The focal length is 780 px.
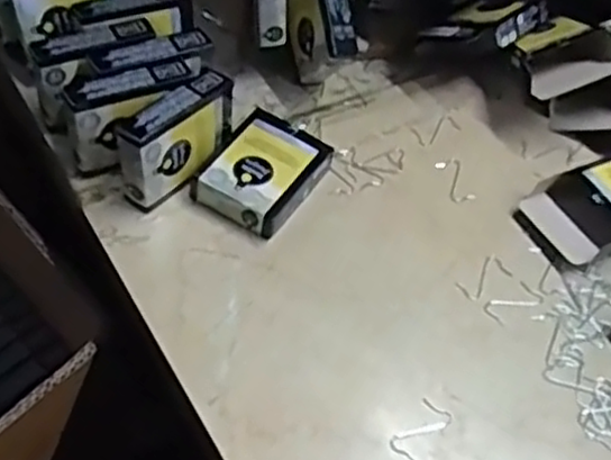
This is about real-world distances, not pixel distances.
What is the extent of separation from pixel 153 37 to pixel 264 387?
219 millimetres

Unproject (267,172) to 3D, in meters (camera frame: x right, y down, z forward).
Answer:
(-0.022, -0.033, 0.455)

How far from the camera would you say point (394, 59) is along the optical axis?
1.863 ft

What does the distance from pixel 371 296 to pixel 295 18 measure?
198 mm

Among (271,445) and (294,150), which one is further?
(294,150)

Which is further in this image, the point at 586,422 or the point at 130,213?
the point at 130,213

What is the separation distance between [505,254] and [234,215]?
0.524 ft

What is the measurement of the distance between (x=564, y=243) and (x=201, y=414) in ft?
0.767

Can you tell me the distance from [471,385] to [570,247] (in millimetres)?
112

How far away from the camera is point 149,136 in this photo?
41.6 cm

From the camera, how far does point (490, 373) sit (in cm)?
40.9

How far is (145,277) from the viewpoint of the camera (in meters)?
0.423

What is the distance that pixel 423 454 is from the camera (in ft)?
1.225

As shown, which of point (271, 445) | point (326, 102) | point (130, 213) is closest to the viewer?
point (271, 445)

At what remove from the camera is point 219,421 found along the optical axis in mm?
375

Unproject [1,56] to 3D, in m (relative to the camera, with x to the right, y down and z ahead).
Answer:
(-0.205, -0.117, 0.527)

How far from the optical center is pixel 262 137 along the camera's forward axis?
1.550 feet

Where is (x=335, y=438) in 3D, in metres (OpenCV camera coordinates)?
(0.014, 0.100, 0.376)

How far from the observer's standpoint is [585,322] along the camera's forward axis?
435mm

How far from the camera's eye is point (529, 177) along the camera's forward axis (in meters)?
0.504

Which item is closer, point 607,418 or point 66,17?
point 607,418

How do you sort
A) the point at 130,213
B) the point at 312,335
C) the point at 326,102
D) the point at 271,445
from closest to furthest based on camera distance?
the point at 271,445, the point at 312,335, the point at 130,213, the point at 326,102

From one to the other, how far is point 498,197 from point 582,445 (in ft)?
0.535
